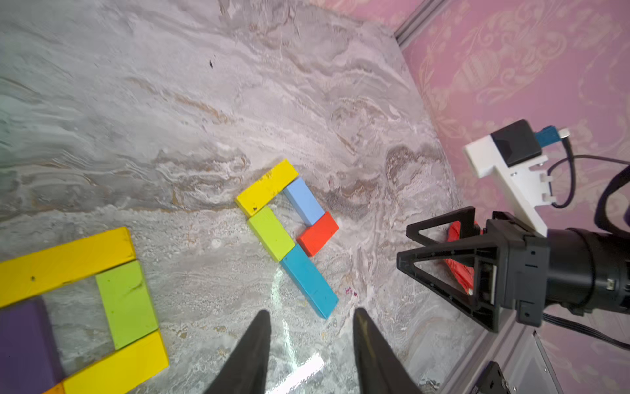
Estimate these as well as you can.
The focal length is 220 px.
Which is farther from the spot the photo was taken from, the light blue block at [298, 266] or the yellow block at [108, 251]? light blue block
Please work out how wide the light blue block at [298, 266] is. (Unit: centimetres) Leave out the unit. 3.2
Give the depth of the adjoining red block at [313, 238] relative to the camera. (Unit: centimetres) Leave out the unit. 29.7
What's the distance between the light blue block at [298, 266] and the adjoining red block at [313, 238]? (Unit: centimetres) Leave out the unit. 4.0
